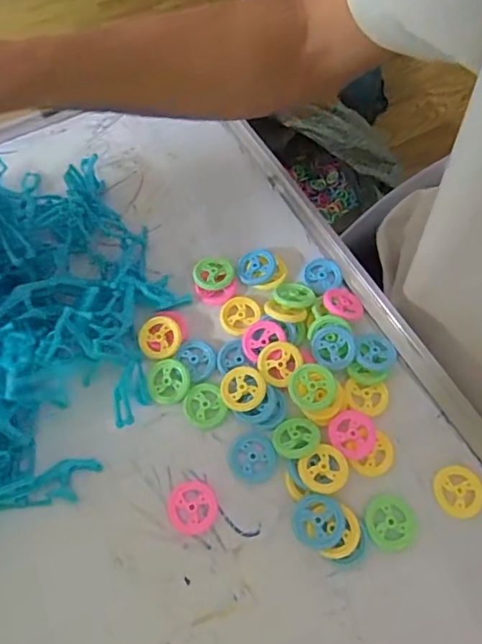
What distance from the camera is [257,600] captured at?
0.960 ft

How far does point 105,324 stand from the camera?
1.120 feet

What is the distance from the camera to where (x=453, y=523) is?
306 millimetres

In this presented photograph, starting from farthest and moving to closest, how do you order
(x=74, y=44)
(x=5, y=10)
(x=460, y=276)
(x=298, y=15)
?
(x=5, y=10) > (x=460, y=276) > (x=298, y=15) > (x=74, y=44)

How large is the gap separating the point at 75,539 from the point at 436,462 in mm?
227

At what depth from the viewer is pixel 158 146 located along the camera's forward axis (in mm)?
436

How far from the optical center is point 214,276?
1.208ft

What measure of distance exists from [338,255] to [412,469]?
0.528ft

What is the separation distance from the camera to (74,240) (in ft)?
1.235

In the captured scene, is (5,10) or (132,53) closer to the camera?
(132,53)

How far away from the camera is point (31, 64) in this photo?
9.24 inches

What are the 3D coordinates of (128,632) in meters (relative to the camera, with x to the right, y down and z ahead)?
(-0.062, 0.172, 0.286)

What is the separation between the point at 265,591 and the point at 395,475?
0.104m

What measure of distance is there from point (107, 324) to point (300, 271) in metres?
0.145

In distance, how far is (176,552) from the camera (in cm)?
30.2

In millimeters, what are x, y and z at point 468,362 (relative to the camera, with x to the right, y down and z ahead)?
(162, 28, 359)

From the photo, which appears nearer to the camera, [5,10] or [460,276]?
[460,276]

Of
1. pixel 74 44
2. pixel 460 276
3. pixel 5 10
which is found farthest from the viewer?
pixel 5 10

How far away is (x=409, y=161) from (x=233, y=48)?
973 mm

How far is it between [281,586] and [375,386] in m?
0.135

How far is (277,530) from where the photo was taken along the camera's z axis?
309mm

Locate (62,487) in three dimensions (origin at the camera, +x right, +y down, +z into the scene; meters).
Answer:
(-0.109, 0.100, 0.312)
